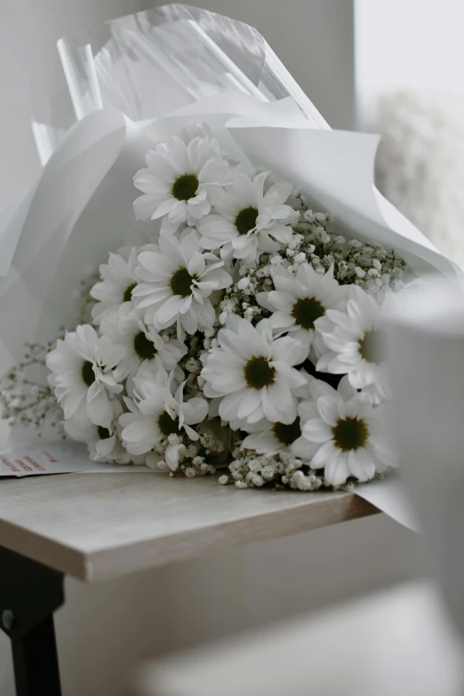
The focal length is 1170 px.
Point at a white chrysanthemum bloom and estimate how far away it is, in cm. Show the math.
Location: (355, 344)
Endpoints: (349, 288), (377, 402)
Span in pixels = sqrt((377 - 349)^2 + (402 - 288)^2) = 117 px
Actual span: about 6.8 cm
Depth = focal length * actual span / span in pixels = 1170 * 6.8 / 117 = 68.0 cm
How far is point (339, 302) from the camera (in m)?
0.70
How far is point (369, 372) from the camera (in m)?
0.68
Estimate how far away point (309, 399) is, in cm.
69.4
